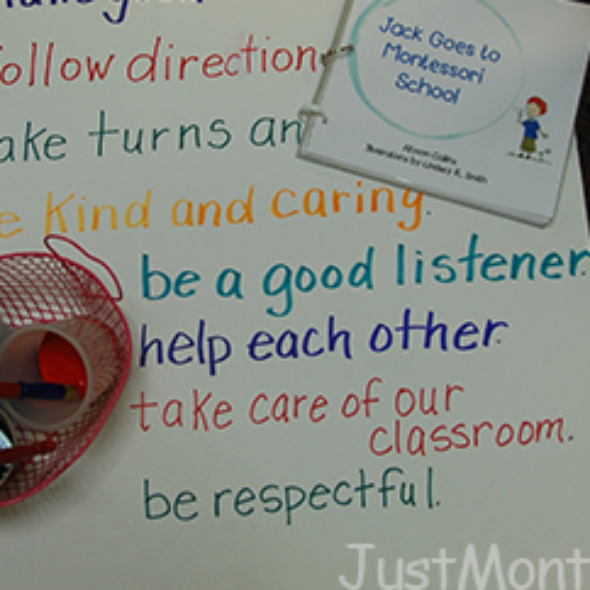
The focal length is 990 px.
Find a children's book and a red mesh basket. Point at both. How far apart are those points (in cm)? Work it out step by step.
Children's book: pixel (452, 86), depth ~ 92.6 cm
Red mesh basket: pixel (18, 308), depth ~ 86.4 cm
Gap in the image plane ~ 43.9 cm
Depth gap = 92.6 - 86.4 = 6.2 cm
Total distance = sqrt(gap in the image plane**2 + depth gap**2) = sqrt(43.9**2 + 6.2**2) = 44.3 cm
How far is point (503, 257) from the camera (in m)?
0.90
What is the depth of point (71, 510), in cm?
84.6
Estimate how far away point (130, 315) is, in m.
0.88
